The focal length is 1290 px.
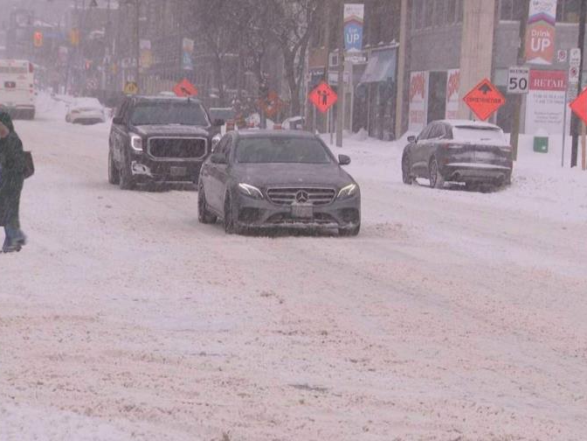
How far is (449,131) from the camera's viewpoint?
1152 inches

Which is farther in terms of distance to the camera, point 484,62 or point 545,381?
point 484,62

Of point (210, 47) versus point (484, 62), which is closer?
point (484, 62)

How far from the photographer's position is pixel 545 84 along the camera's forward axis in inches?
1901

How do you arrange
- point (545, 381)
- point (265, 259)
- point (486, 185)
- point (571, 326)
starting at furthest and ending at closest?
point (486, 185)
point (265, 259)
point (571, 326)
point (545, 381)

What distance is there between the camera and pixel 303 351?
30.6 feet

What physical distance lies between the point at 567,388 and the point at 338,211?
30.6ft

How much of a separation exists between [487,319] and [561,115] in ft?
128

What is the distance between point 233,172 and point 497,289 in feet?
19.2

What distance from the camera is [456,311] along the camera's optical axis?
11491 mm

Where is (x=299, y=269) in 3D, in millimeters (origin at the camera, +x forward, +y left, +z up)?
(14117, -62, -539)

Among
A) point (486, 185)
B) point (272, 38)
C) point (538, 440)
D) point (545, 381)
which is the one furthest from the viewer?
point (272, 38)

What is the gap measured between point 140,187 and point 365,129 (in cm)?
3754

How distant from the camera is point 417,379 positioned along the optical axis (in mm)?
8436

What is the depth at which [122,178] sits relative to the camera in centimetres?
2593

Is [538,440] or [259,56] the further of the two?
[259,56]

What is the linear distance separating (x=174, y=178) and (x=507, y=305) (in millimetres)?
14244

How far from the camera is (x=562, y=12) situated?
48.5 meters

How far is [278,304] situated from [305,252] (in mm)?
4279

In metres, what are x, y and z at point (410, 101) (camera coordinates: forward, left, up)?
(55.85, -5.08, 5.12)

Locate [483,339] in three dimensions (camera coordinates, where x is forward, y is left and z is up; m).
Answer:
(10.05, -1.48, -0.92)

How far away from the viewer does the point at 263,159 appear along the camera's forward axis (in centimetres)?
1873

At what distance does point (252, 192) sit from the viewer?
1726 centimetres
